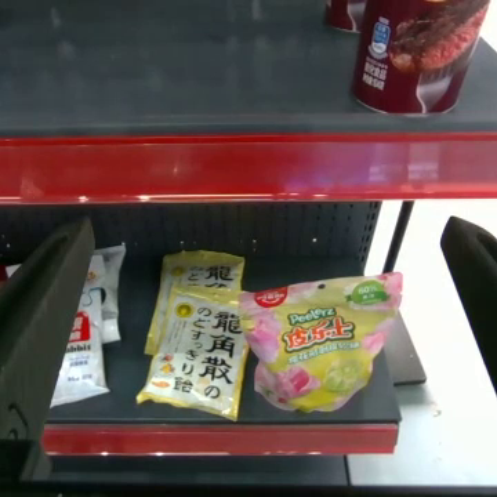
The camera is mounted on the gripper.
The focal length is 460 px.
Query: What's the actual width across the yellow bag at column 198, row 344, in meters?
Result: Approx. 0.116 m.
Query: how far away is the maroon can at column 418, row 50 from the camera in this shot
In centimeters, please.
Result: Approx. 24.7 cm.
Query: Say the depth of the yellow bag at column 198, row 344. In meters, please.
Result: Approx. 0.636 m.
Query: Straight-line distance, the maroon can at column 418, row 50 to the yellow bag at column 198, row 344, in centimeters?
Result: Approx. 48.0 cm.
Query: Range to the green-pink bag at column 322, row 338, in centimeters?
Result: Approx. 52.2 cm.
